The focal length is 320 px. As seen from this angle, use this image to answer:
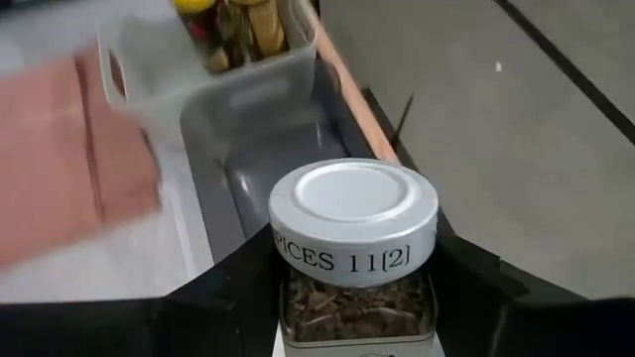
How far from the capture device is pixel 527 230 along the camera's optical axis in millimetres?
1135

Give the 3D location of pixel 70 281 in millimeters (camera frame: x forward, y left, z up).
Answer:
(289, 230, -92)

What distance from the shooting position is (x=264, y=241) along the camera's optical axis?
8.5 centimetres

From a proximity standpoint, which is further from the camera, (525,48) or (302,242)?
(525,48)

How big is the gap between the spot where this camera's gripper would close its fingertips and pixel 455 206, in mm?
1178

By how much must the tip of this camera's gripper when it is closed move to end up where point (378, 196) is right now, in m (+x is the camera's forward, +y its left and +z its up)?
(-0.029, -0.003, 0.014)

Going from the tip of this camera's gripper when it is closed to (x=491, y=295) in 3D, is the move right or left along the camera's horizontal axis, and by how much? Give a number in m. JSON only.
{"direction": "right", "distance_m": 0.023}

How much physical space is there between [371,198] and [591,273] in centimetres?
135.7

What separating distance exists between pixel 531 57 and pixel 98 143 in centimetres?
177.1

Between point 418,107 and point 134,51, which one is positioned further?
point 418,107

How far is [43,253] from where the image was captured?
0.984 feet

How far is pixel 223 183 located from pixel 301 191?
0.836ft

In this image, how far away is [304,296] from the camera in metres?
0.079

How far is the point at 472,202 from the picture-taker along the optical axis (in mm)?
1188

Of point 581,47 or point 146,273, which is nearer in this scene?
point 146,273

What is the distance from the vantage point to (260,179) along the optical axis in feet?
1.062

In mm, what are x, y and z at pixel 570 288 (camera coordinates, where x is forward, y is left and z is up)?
(1047, -807, -357)

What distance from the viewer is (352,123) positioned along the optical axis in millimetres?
323

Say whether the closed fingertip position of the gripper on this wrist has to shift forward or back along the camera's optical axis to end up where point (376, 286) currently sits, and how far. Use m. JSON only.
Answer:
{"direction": "back", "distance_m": 0.033}

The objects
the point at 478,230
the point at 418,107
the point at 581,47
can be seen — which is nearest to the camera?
the point at 478,230

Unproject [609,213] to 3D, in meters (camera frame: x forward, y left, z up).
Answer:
(1.149, -1.029, -0.123)

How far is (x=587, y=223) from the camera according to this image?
3.732 feet

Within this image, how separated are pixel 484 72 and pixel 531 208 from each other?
0.667 metres

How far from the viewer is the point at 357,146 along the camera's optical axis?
31.6 cm

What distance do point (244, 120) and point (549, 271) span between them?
1.186 m

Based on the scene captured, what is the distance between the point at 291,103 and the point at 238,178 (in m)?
0.093

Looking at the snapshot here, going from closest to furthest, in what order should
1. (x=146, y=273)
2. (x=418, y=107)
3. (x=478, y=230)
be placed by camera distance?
(x=146, y=273), (x=478, y=230), (x=418, y=107)
